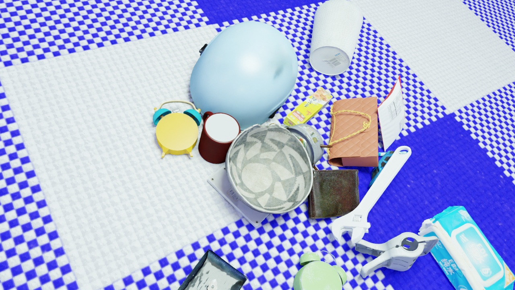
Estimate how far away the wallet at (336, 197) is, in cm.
76.5
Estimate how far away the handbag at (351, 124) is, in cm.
85.8
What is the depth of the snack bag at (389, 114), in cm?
90.4
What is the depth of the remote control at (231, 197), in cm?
73.7
